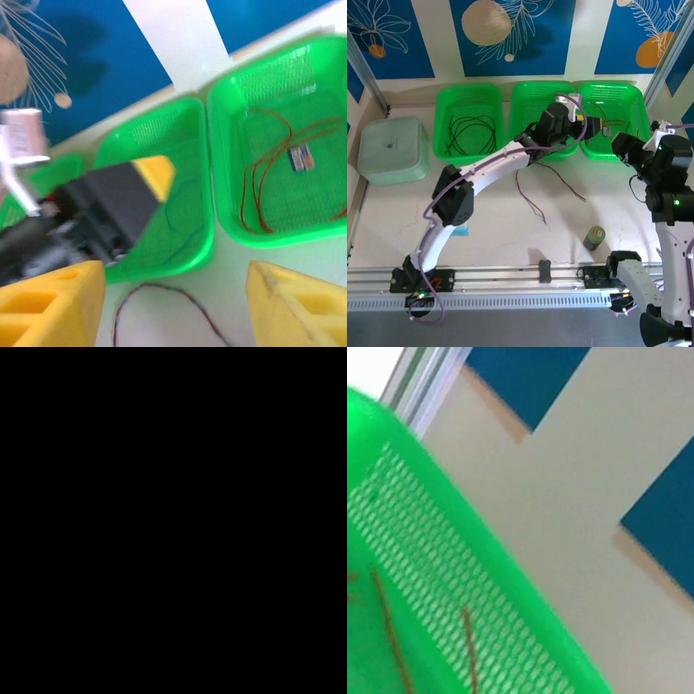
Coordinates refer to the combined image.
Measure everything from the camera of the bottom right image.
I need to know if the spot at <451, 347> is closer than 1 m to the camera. yep
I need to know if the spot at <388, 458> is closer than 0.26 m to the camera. nope
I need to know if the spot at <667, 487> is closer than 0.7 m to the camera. yep
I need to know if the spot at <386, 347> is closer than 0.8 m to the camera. yep
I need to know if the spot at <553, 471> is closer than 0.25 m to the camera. nope
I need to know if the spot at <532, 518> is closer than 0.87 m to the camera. yep
